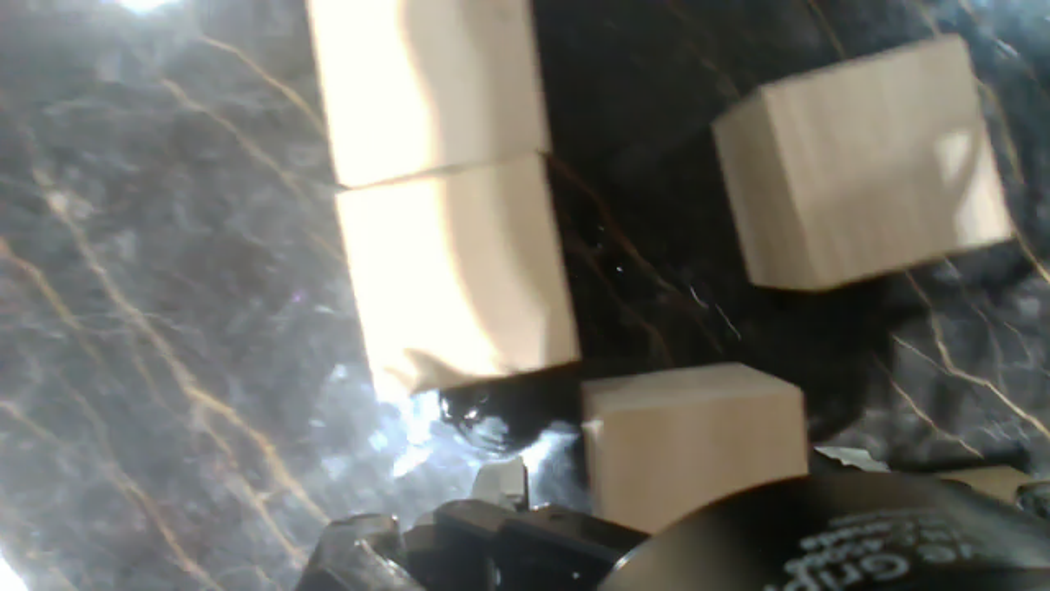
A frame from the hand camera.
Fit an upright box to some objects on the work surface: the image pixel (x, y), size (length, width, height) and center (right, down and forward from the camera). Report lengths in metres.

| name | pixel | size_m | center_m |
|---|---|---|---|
| light wooden block | [839, 174] | [0.061, 0.059, 0.058] | [0.101, -0.038, 0.237] |

